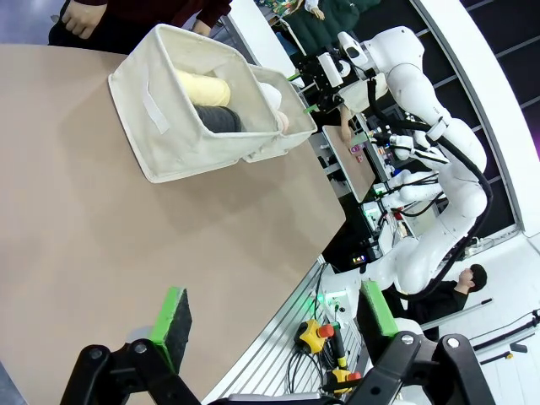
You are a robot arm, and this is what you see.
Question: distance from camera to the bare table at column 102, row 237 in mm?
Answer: The image puts the bare table at column 102, row 237 at a depth of 352 mm.

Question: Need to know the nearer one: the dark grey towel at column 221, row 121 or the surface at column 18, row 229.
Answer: Of the dark grey towel at column 221, row 121 and the surface at column 18, row 229, the shallower in depth is the surface at column 18, row 229.

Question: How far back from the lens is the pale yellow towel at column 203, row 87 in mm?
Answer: The depth at the pale yellow towel at column 203, row 87 is 556 mm.

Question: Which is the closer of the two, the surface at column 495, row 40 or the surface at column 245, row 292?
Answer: Looking at the surface at column 495, row 40 and the surface at column 245, row 292, what sits nearer the lens is the surface at column 245, row 292.

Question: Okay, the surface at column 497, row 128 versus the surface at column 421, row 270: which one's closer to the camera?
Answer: In this photo, of the surface at column 497, row 128 and the surface at column 421, row 270, the one closer to the camera is the surface at column 421, row 270.

